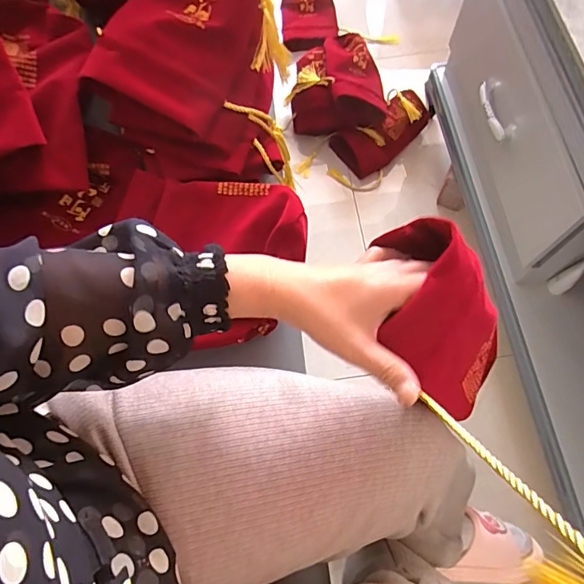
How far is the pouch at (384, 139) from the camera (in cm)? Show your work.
Opposite edges: (342, 161), (425, 107)
True span: about 21.4 cm
Span in the image = sqrt((425 - 342)^2 + (161 - 107)^2) = 99 px
Focal length: about 460 px
Depth = focal length * true span / span in the image = 460 * 21.4 / 99 = 99.4 cm
